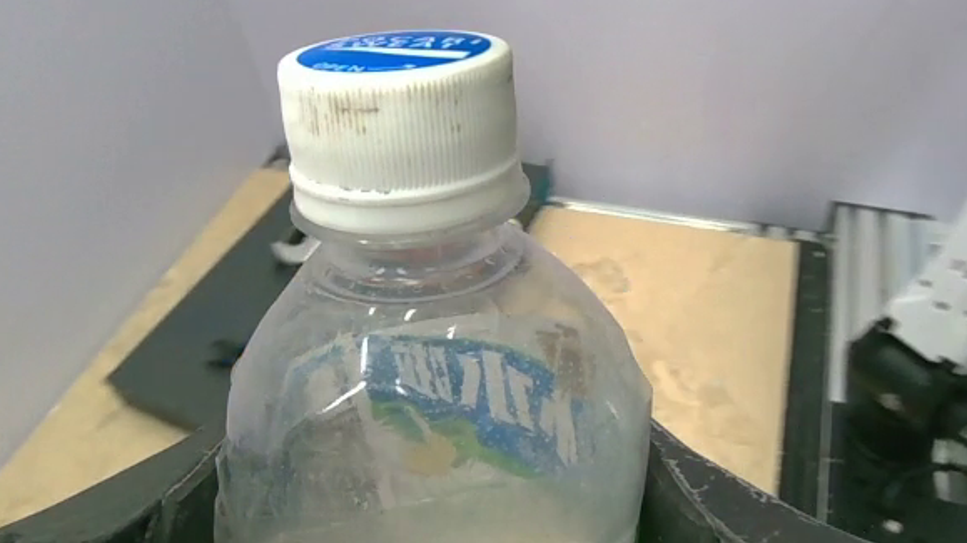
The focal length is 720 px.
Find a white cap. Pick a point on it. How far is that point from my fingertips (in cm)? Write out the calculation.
Where the fingertips would meet: pixel (449, 401), depth ~ 14.8 cm
White cap: pixel (394, 96), depth ~ 8.1 cm
Forward = object depth - fingertip depth = 8.1 - 14.8 = -6.7 cm
Right of the fingertips ~ -0.3 cm
Down from the fingertips ~ -4.5 cm
Distance = sqrt(forward**2 + right**2 + down**2) = sqrt((-6.7)**2 + (-0.3)**2 + (-4.5)**2) = 8.1 cm
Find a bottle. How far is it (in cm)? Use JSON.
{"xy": [433, 455], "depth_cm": 9.0}
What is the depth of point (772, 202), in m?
0.831
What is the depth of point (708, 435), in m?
0.639
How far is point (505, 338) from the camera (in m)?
0.093
